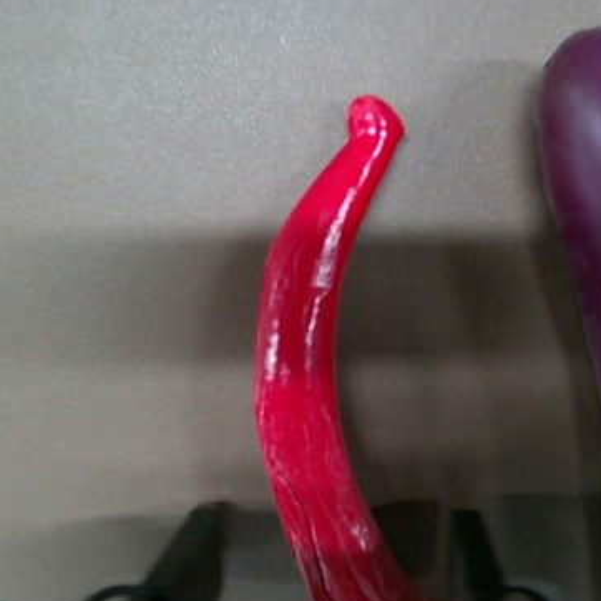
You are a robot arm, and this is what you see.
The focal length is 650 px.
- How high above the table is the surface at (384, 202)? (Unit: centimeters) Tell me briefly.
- It's 0 centimetres up.
